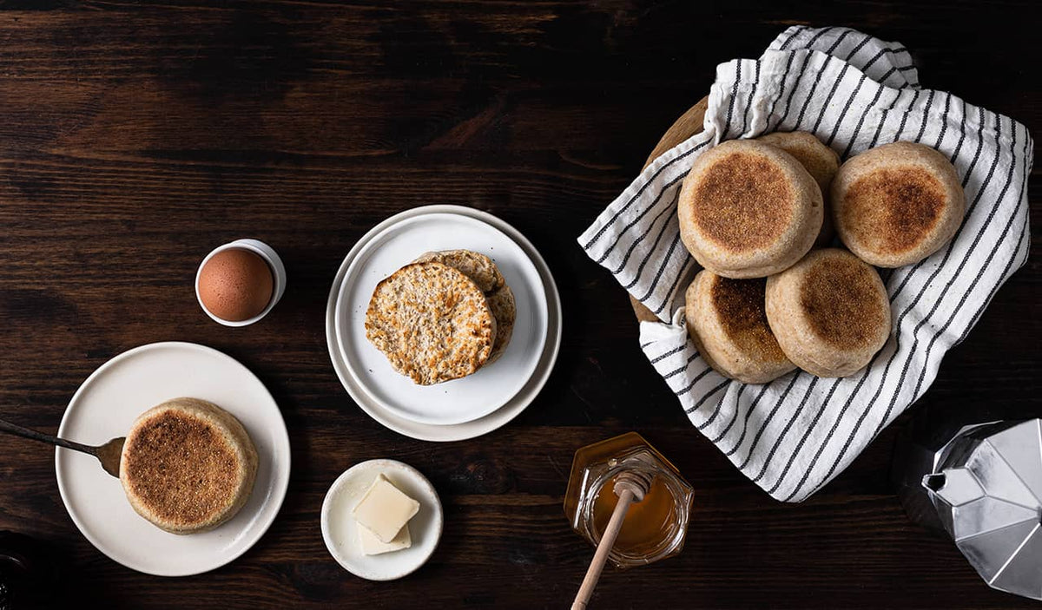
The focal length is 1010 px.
Seen from the camera, which is farther off, point (333,365) or the whole english muffin at (748,209)?
=> point (333,365)
How far is the whole english muffin at (748,209) located from the striped kitchen towel at (920,292) in mm? Digits only.
=> 124
Along the viewing direction, how far away is the stacked white plate at (470,390) in mm? Digits only.
=> 692
How far does the camera sit from the striped kitchen towel in mm? Digits only.
=> 623
depth of the white ceramic plate at (474,423)
Use mm. Digits only.
=> 699
Point (377,7) or point (782,311): which one is farther away from the camera?
=> point (377,7)
